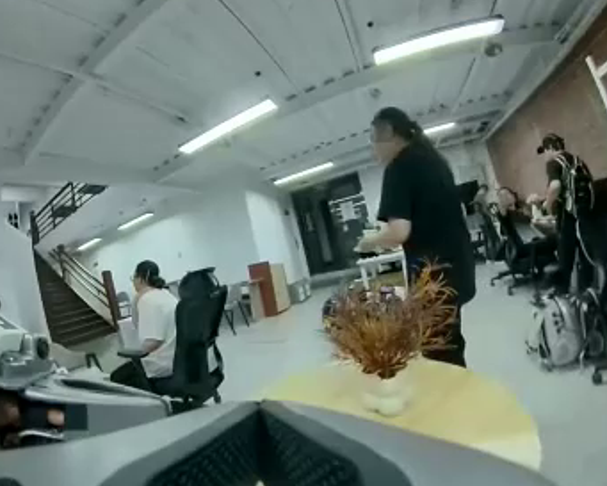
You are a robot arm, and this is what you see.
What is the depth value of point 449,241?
Seen from the camera, point 449,241 lies at a depth of 99.9 cm.
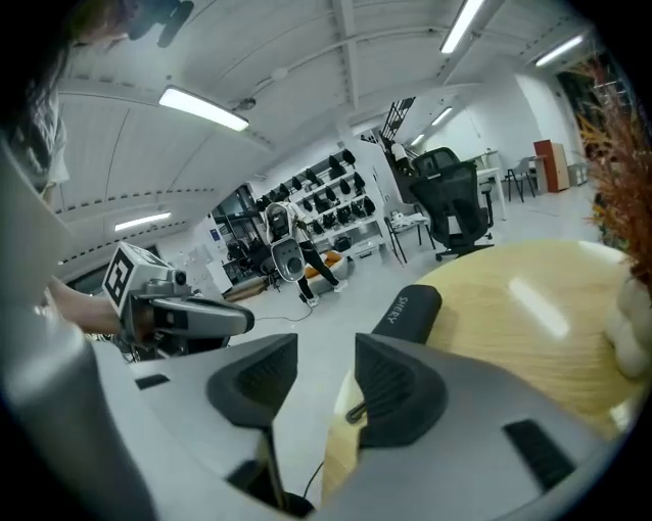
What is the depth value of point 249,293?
Seen from the camera, point 249,293 lies at a depth of 338.9 cm.
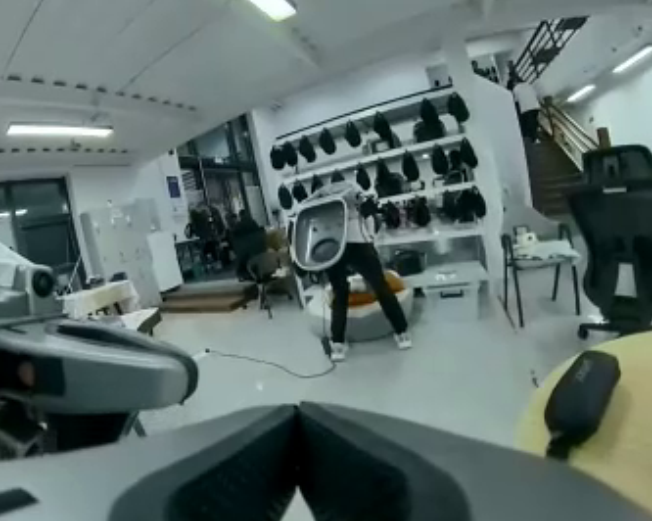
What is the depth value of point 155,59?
Seen from the camera, point 155,59 lies at a depth of 220.2 cm.
